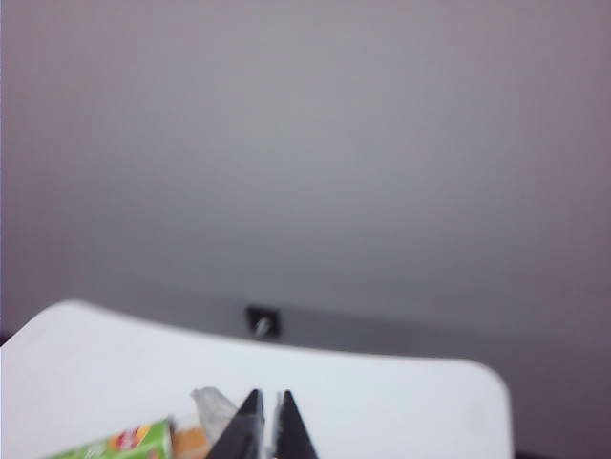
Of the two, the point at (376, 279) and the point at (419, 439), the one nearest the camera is the point at (419, 439).
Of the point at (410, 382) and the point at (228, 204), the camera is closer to the point at (410, 382).
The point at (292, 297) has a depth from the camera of 105.6 cm.
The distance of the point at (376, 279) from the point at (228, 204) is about 36.5 cm.
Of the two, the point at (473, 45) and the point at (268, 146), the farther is the point at (268, 146).
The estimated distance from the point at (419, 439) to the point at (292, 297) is 59.7 cm.
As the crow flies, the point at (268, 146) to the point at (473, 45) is 39.7 cm.
